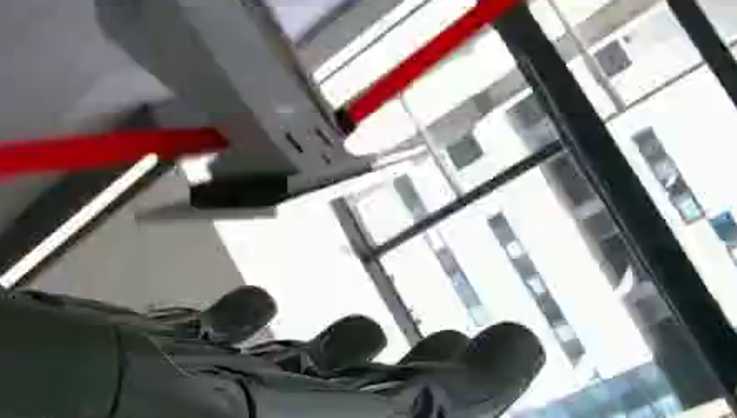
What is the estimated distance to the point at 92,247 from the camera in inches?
148.42

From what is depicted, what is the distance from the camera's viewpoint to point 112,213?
3685mm

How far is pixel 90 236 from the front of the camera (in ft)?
12.38

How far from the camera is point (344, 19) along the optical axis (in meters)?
3.66

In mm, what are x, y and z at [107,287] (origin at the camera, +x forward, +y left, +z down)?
(3737, 1369, 410)

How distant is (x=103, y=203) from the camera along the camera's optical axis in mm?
3707

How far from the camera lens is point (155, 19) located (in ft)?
4.40

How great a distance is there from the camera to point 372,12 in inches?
140.92

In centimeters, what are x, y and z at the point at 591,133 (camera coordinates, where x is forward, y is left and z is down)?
(337.5, -104.2, -35.6)

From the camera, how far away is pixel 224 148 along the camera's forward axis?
4.411 ft

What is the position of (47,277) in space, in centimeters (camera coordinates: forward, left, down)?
(396.9, 179.4, 38.3)

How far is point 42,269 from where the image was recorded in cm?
400.0
